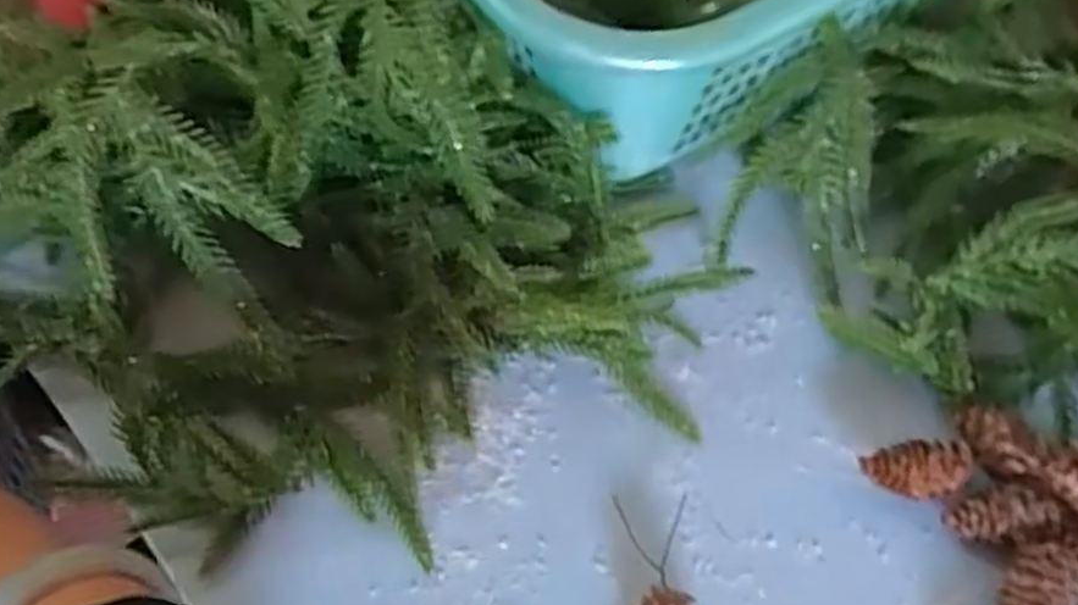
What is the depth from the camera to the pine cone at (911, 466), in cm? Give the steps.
Opposite edges: (860, 468), (976, 468)
Actual size parallel to the image plane ≈ 4.1 cm
Size in pixels = 976 - 860 = 116 px
Focal length ≈ 930 px
Depth = focal length · actual size / size in pixels = 930 · 4.1 / 116 = 32.9 cm
